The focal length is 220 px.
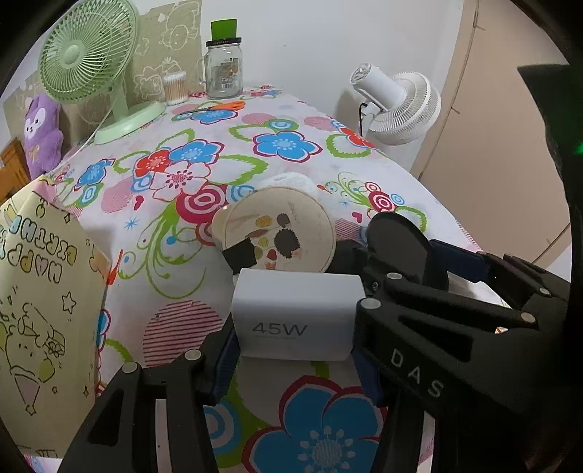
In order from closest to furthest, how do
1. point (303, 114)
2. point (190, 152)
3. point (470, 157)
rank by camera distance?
point (190, 152), point (303, 114), point (470, 157)

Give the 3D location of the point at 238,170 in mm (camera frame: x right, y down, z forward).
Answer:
(-56, -85, 211)

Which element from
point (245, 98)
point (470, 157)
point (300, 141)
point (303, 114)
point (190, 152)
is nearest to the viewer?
point (190, 152)

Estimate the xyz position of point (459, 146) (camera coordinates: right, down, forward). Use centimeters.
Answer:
(78.3, -51.0, 75.4)

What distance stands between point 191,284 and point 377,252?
0.12 m

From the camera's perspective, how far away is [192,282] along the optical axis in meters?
0.14

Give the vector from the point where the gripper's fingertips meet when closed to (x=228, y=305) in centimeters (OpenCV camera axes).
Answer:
(-4.0, -0.3, 0.1)

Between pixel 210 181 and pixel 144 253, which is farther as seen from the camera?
pixel 210 181

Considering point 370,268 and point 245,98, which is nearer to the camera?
point 370,268

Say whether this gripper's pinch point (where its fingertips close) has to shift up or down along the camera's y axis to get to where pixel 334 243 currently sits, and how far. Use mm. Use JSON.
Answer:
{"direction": "up", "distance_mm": 42}

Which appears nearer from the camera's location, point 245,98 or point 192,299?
point 192,299

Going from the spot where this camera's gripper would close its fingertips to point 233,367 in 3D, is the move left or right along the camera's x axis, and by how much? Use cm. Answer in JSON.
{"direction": "left", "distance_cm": 2.6}

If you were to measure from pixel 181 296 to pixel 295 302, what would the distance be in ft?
0.28

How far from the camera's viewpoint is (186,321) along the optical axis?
0.403 ft

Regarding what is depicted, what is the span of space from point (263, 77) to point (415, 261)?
622 mm

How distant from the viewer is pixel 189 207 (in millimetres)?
177

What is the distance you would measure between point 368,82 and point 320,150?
0.43 m

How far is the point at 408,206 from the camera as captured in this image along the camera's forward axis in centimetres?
20.1

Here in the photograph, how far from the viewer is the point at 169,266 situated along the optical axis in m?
0.14

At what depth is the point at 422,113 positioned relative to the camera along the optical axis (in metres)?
0.44

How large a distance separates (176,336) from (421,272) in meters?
0.16

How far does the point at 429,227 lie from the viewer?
0.19m

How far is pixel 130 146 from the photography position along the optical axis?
0.824 feet

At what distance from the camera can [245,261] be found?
0.13 meters

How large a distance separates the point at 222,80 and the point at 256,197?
381 mm

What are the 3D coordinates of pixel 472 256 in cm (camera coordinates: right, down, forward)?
(11.5, 0.1, 11.1)

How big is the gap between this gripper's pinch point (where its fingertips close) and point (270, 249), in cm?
4.1
